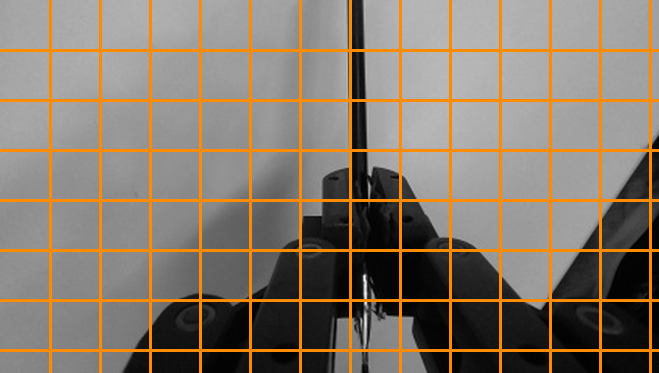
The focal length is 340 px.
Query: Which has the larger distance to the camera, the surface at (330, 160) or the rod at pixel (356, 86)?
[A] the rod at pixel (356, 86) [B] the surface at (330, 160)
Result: [B]
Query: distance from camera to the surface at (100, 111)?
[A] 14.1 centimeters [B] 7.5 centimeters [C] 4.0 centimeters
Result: [A]
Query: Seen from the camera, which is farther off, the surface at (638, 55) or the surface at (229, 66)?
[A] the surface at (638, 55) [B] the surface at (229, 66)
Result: [A]
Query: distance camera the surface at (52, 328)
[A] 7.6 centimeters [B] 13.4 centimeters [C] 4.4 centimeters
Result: [B]
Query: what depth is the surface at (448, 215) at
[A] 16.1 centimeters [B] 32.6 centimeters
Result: [A]
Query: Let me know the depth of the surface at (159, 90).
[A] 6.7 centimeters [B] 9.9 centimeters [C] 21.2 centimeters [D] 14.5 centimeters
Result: [D]
